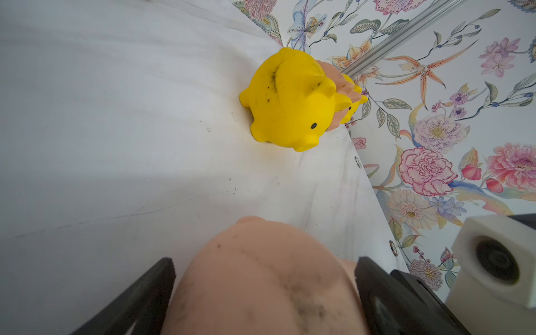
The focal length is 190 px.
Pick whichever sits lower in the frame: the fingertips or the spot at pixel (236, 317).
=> the spot at pixel (236, 317)
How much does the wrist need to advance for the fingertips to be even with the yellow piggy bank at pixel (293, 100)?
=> 13.8 cm
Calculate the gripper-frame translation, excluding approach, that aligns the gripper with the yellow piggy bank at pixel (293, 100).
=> right: 2.8 cm / up: 5.4 cm
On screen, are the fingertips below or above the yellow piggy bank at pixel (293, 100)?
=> below
